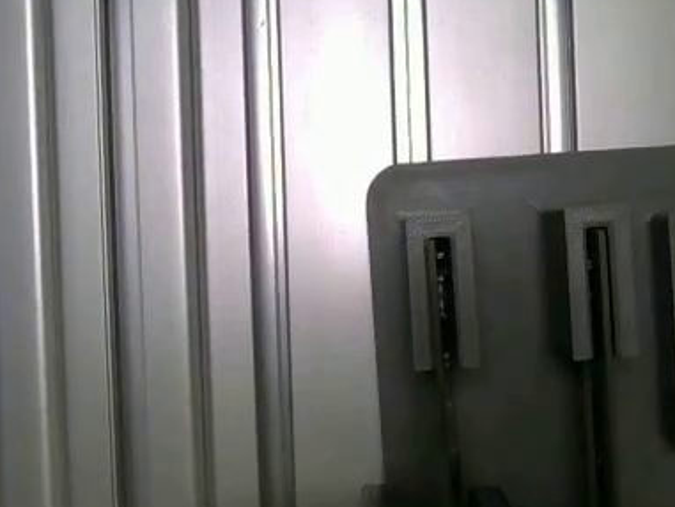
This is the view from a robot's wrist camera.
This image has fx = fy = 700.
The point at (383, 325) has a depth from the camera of 18.2cm.
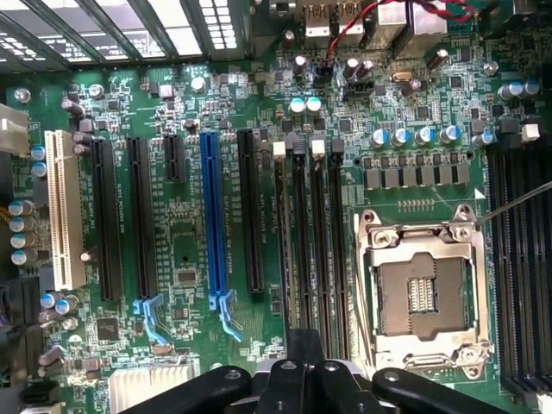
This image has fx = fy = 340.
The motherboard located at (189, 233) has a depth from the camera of 19.5cm.
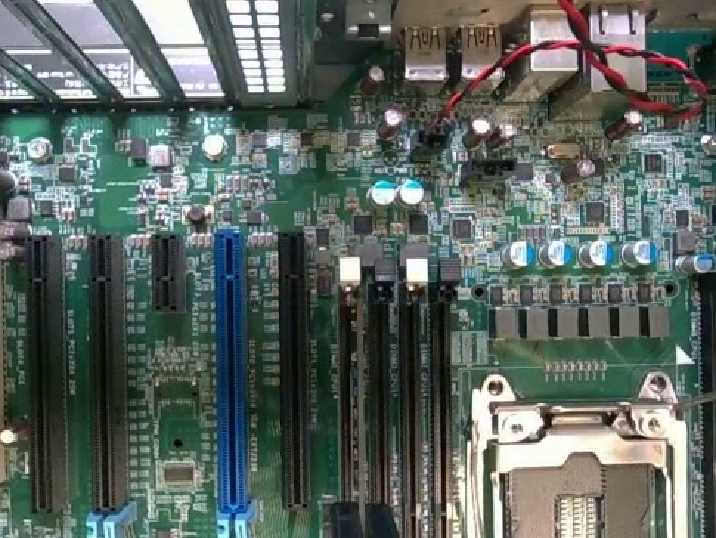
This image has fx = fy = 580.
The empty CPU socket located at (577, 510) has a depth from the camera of 19.6cm.
